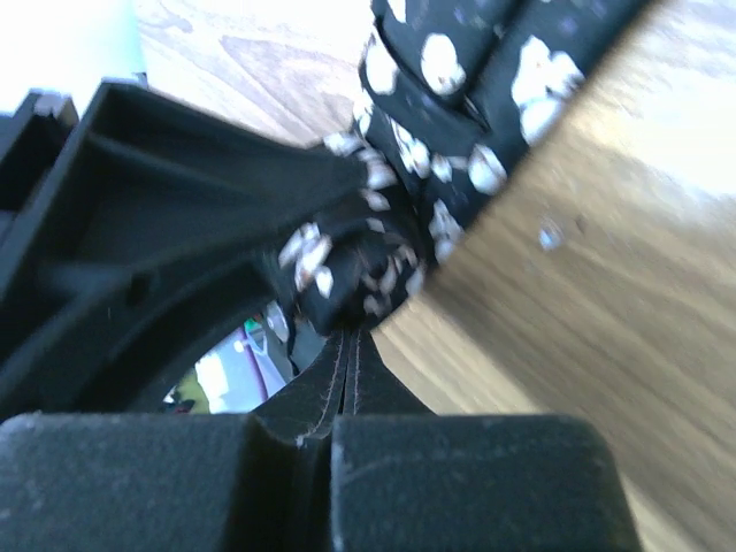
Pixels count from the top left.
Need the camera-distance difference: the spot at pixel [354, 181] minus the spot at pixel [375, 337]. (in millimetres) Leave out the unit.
-73
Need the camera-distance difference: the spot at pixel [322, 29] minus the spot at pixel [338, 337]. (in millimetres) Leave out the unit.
37
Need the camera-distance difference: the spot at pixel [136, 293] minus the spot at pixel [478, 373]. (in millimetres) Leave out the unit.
-50
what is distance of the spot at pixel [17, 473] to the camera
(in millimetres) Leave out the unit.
32
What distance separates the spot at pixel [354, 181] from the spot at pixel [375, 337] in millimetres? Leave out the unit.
93
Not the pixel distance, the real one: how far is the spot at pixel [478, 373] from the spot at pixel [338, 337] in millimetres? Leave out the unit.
54
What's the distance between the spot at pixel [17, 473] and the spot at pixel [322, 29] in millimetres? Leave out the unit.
177
